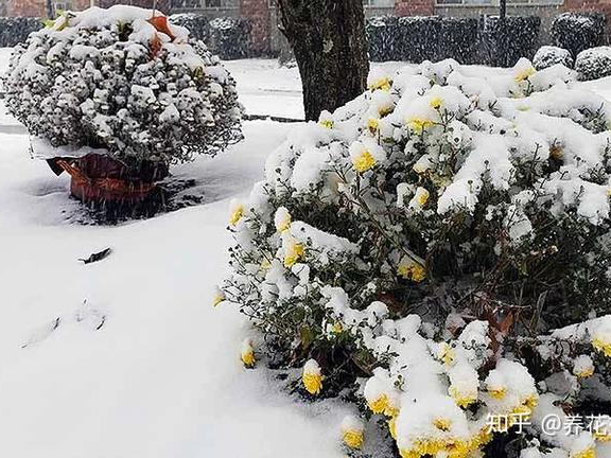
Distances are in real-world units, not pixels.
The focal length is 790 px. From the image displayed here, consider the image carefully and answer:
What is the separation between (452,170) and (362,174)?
0.32 m

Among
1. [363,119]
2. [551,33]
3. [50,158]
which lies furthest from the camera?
[551,33]

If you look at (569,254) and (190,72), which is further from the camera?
(190,72)

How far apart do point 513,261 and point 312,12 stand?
2.69 meters

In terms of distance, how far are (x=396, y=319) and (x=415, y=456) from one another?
54 cm

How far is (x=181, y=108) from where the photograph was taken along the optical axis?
5.02m

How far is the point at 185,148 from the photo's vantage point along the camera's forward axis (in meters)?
5.31

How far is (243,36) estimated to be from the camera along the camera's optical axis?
21579mm

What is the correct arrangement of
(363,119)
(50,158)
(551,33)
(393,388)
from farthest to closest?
(551,33), (50,158), (363,119), (393,388)

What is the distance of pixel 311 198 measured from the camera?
263 centimetres

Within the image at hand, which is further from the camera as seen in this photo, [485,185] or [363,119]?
[363,119]

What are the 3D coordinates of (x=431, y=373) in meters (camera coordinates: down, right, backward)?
(0.42, 0.36, -2.26)

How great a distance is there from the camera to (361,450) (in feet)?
7.96

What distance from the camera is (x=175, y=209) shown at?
516 cm

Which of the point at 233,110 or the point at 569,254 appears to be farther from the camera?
the point at 233,110

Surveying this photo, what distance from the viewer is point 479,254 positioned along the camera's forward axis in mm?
2568

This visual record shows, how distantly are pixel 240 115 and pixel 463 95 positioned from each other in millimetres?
3205

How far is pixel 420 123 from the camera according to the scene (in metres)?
2.47

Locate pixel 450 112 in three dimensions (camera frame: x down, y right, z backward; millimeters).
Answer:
(-374, 467, -2531)

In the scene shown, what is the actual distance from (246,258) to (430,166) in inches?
31.5

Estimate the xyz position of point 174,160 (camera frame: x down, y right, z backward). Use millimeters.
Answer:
(-471, -900, -5471)

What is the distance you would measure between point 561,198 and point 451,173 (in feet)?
1.13

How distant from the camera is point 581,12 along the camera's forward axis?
1666 centimetres
